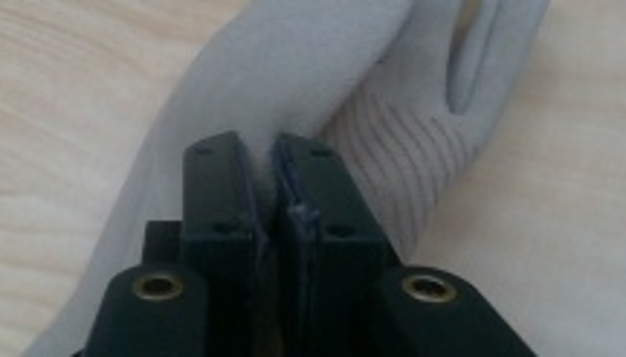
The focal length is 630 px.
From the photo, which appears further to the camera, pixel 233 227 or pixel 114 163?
pixel 114 163

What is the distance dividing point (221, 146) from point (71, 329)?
5.5 cm

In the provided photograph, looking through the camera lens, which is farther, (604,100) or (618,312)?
(604,100)

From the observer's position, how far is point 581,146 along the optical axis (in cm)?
16.6

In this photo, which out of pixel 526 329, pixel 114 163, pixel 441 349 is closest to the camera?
pixel 441 349

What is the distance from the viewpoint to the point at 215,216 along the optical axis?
3.15 inches

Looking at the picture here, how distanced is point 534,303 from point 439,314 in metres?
0.081

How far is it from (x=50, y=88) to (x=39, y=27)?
27 millimetres

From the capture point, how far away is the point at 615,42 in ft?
0.598

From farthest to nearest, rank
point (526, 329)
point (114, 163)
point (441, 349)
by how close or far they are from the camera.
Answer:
1. point (114, 163)
2. point (526, 329)
3. point (441, 349)

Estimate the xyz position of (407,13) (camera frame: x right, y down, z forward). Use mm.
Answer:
(21, -38, 148)

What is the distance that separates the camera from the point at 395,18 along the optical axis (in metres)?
0.141

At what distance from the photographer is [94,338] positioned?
2.42 inches

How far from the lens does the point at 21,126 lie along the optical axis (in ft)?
0.558

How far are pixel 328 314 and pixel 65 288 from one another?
0.296ft

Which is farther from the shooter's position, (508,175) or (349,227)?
(508,175)

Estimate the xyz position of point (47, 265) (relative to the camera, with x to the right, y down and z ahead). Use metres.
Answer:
(-0.065, 0.022, 0.148)

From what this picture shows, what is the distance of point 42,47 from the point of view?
0.185 m

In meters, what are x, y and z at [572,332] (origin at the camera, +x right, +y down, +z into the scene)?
(0.052, 0.032, 0.143)

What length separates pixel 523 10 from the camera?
0.175m

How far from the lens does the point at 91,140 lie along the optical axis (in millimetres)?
167

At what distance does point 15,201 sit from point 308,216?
107 millimetres
